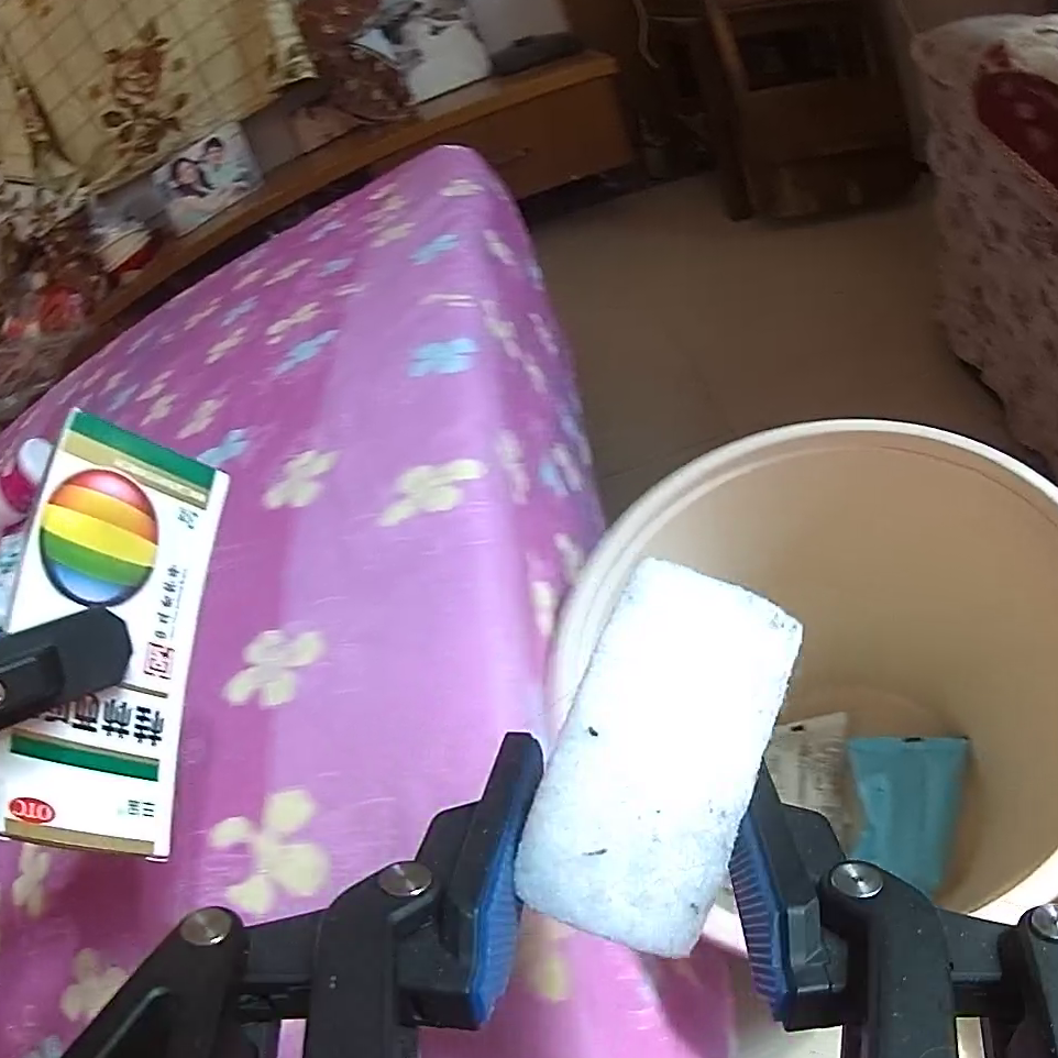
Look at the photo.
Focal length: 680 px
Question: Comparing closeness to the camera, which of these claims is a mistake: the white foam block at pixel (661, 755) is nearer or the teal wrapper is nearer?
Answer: the teal wrapper is nearer

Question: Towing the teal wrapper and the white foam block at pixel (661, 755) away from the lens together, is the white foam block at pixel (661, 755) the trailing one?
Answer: yes

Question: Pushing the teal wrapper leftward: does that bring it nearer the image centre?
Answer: yes

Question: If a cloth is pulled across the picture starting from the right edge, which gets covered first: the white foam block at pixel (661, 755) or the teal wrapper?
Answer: the teal wrapper

